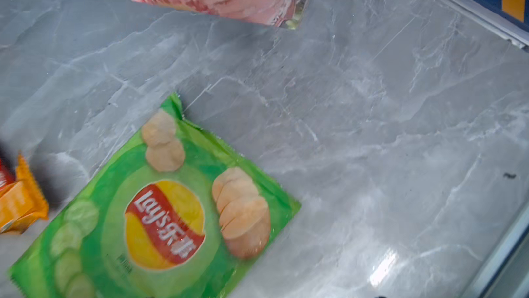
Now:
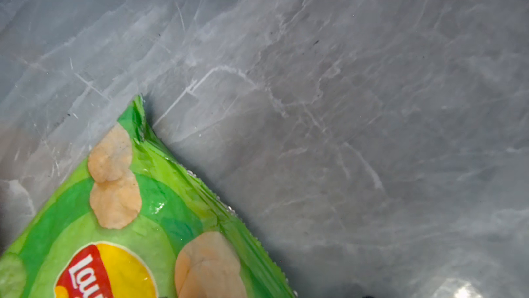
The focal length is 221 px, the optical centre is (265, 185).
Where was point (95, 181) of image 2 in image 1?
[148, 145]
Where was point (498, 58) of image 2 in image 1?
[362, 81]
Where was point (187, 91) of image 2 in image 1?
[205, 90]
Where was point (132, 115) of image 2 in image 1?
[171, 104]
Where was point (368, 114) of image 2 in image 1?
[310, 105]
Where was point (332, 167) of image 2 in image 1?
[293, 132]
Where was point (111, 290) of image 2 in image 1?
[171, 207]
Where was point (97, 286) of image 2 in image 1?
[159, 207]
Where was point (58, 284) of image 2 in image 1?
[127, 211]
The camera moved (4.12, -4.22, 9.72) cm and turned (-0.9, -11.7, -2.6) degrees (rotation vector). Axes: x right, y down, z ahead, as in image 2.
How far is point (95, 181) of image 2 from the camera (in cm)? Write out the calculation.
Match in image 1: (148, 145)
Lens distortion: small
Without the rotation = (148, 145) rotated by (0.9, 11.7, 2.6) degrees = (202, 141)
Shift in x = 202 − 95 = 107 px
Pixels from centre = 202 − 265 = -63 px
Depth = (focal length × move right − pixels from centre × move ahead) / shift = (221 × 4.12 − (-63) × 9.72) / 107 = (910.52 − (-612.36)) / 107 = 1522.88 / 107 = 14.2 cm
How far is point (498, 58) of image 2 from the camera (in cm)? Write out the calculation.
Match in image 1: (362, 81)
Lens distortion: small, but non-square pixels can throw off triangulation
Depth by eye ≈ 9.9 cm
